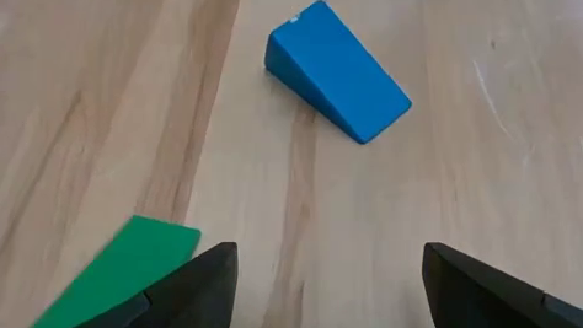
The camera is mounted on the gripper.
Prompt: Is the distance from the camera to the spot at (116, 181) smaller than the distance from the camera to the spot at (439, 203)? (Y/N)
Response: N

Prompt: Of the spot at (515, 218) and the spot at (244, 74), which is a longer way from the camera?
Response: the spot at (244, 74)

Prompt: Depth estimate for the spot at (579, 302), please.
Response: 0.116 meters

